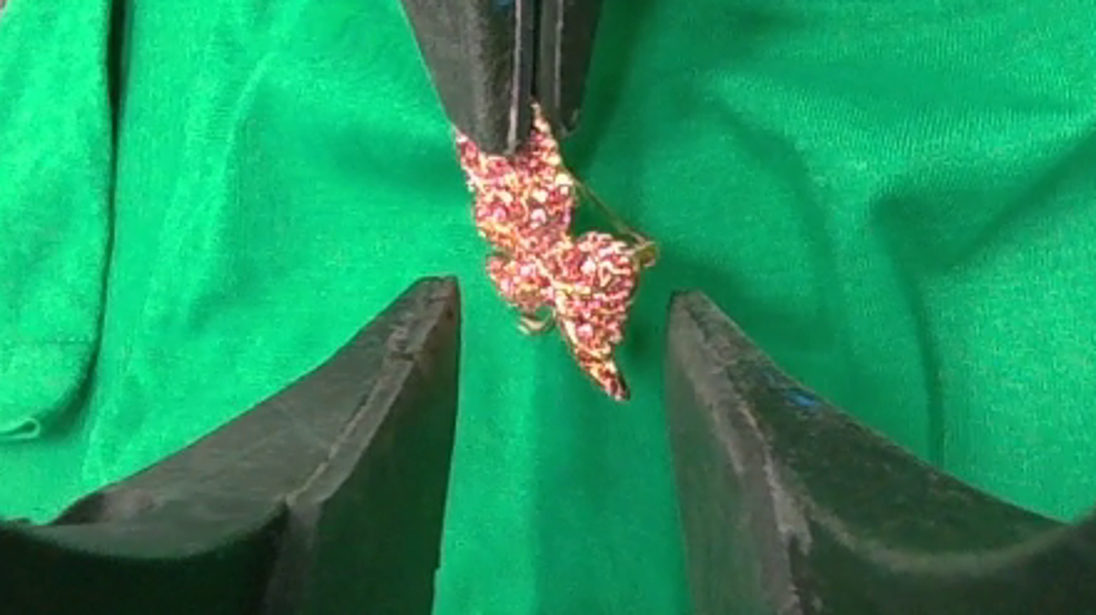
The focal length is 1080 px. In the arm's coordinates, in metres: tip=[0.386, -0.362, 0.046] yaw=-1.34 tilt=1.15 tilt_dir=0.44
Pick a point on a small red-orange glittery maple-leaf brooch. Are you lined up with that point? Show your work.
Small red-orange glittery maple-leaf brooch: at (561, 277)
Spot straight below the gripper: (558, 305)
Error right in the picture ≈ 0.006 m
Error up in the picture ≈ 0.002 m
Picture right, in the arm's axes = (cos(yaw), sin(yaw)) = (cos(-1.34), sin(-1.34)) = (0.229, -0.973)
Picture up, in the arm's axes = (-sin(yaw), cos(yaw)) = (0.973, 0.229)
Move = error right × picture right + error up × picture up = 0.006 × (0.229, -0.973) + 0.002 × (0.973, 0.229) = (0.003, -0.005) m
New position = tip + move = (0.386, -0.362) + (0.003, -0.005) = (0.389, -0.367) m
Length of the move = √(0.003² + (-0.005)²) = 0.006 m
Lined up (within 0.02 m)? 0.006 < 0.02, so yes
